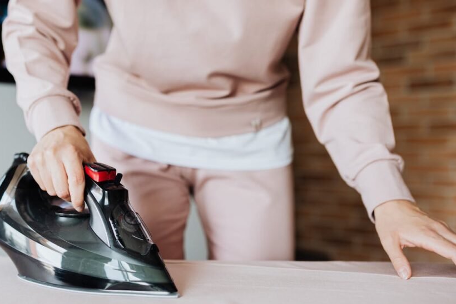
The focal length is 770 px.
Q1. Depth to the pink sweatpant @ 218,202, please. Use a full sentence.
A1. Looking through the camera, the pink sweatpant @ 218,202 is about 1.40 m away.

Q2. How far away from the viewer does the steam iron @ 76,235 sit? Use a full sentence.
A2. From where the picture was taken, the steam iron @ 76,235 is about 1.03 m away.

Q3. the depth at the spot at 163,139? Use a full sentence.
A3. The distance from the camera to the spot at 163,139 is 1.34 m.

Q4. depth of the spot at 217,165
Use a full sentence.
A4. The distance from the camera to the spot at 217,165 comes out to 1.37 m.

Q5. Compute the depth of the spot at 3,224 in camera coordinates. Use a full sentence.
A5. The spot at 3,224 appears at a camera distance of 1.07 m.

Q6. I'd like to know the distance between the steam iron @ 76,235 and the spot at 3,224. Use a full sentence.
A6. A straight line from the steam iron @ 76,235 to the spot at 3,224 would be 0.12 m long.

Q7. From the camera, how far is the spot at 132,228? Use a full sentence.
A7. By my estimate, the spot at 132,228 is 1.01 m from the camera.

